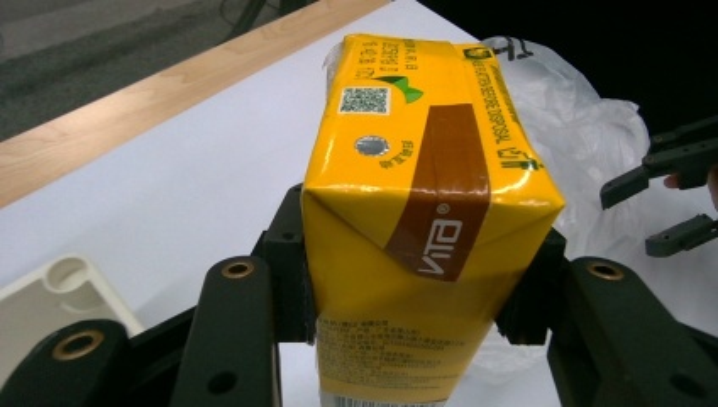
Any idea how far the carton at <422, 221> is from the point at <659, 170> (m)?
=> approximately 0.349m
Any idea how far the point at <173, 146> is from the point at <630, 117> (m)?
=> approximately 0.459m
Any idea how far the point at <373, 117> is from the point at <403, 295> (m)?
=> approximately 0.037m
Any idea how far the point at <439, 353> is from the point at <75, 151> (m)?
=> approximately 0.348m
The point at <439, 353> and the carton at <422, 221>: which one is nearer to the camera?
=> the carton at <422, 221>
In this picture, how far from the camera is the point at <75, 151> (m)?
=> approximately 0.308m
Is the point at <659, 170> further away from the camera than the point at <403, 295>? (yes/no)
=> yes
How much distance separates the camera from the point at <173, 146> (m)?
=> approximately 0.308m
